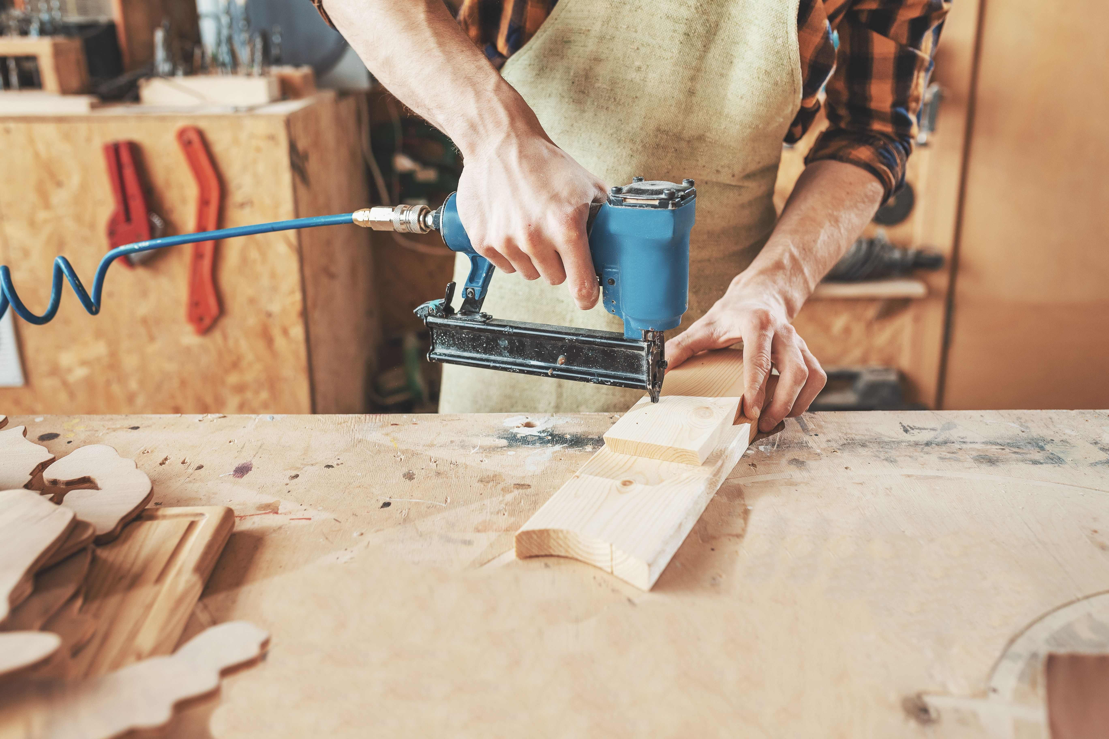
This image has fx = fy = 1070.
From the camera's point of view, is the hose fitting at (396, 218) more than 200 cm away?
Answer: Nope.
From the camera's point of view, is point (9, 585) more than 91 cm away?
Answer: Nope.
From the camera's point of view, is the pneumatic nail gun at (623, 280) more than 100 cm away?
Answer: Nope.
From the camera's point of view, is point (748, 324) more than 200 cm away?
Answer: Nope.
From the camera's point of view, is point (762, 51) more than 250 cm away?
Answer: Nope.
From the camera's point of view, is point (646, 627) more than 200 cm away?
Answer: Nope.
